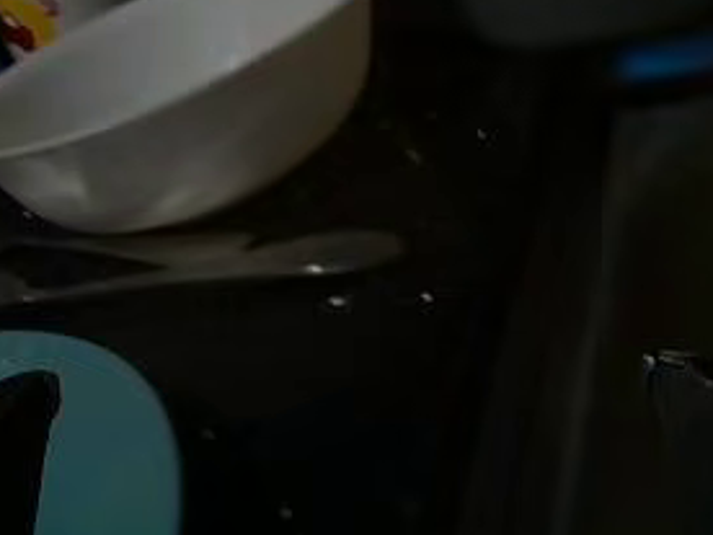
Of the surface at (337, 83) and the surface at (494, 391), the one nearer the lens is the surface at (494, 391).
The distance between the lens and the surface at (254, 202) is 32.1 cm.
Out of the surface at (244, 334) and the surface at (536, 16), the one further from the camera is the surface at (536, 16).
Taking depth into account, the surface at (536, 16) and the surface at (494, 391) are 15.2 cm apart.
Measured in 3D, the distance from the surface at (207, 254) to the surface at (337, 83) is 6.4 cm.
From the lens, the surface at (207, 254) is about 30.2 cm away.
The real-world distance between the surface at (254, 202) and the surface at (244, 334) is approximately 7.0 cm.
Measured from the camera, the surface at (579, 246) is 30.1 cm away.
